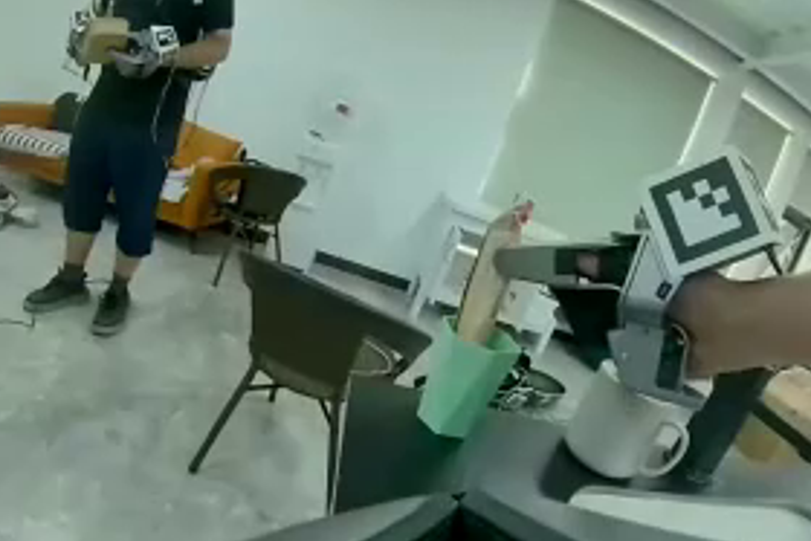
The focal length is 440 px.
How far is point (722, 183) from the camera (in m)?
0.23
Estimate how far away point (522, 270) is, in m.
0.32
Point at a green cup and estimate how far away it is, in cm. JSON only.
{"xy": [461, 374], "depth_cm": 36.0}
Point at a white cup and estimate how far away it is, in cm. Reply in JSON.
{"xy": [618, 426], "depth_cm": 38.5}
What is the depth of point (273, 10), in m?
2.59
